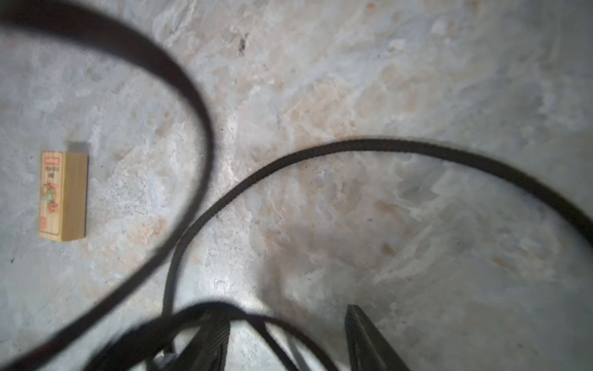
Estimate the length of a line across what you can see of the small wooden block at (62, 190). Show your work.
Actual size: about 5.9 cm
Opposite edges: (61, 241), (64, 152)
Size in the image = sqrt((64 - 61)^2 + (241 - 152)^2) = 89 px
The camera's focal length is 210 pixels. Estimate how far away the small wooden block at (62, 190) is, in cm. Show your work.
Distance = focal length * actual size / size in the image = 210 * 5.9 / 89 = 13.9 cm
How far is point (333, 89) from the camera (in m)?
0.100
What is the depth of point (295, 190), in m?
0.106
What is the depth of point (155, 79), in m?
0.137
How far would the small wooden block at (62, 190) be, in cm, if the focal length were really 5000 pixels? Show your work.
Distance = focal length * actual size / size in the image = 5000 * 5.9 / 89 = 331.5 cm
